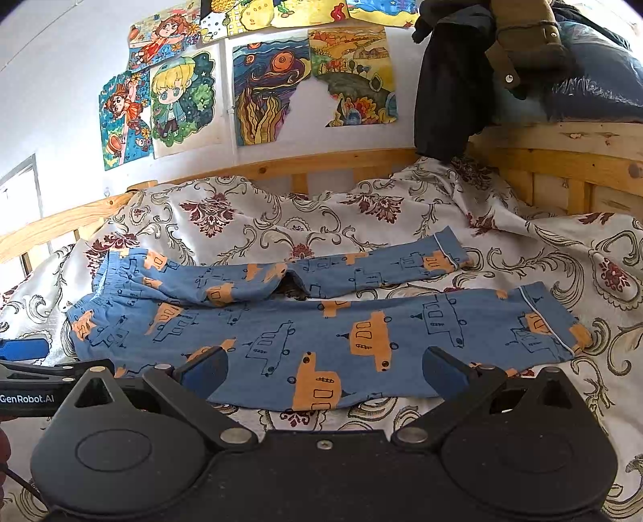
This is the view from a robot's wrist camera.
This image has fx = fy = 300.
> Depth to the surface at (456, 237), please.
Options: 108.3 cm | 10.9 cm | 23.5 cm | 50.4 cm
50.4 cm
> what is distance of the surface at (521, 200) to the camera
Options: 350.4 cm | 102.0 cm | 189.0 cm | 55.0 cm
55.0 cm
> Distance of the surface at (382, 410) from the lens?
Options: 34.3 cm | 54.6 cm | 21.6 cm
21.6 cm
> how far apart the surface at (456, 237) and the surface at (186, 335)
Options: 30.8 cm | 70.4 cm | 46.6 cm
46.6 cm
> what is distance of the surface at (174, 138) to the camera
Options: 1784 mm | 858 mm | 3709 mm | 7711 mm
858 mm
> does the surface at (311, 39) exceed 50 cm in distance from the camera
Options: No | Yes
Yes
